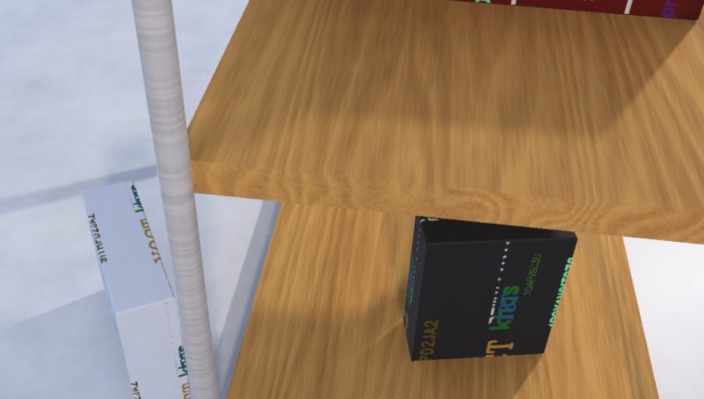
Input: Verify: the spot at pixel 318,256 has smaller depth from the camera than the box at 137,293.
Output: no
Input: how far apart the box at 137,293 and the spot at pixel 167,390
In centimetres, please. No need to be exact. Say it as you would aloud.
Output: six centimetres
Input: Camera distance of the spot at pixel 95,332 (centimetres)? No need to be exact. Say it as you would aloud.
Output: forty-four centimetres
Input: How far from the camera would you say the spot at pixel 183,248 is (centimetres)? No need to be exact. Say it as you would aloud.
Output: twenty-eight centimetres
Input: Estimate how far from the lens the spot at pixel 167,390 is. In centimetres, please. No need to be exact. Say it as you would aloud.
Output: forty centimetres
